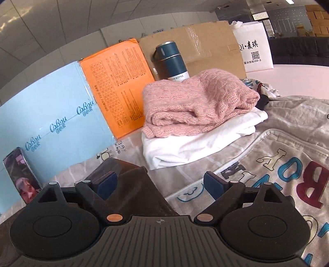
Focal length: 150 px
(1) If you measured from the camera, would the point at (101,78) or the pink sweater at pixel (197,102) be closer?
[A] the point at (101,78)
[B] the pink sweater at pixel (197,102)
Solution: [B] the pink sweater at pixel (197,102)
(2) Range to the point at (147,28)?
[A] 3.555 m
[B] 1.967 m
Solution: [A] 3.555 m
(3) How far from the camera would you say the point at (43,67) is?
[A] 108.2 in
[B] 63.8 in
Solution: [A] 108.2 in
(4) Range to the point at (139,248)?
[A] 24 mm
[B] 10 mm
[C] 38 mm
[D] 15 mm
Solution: [C] 38 mm
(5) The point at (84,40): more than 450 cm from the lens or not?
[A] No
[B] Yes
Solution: [A] No
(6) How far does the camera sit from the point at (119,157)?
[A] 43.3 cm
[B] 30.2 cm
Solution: [B] 30.2 cm
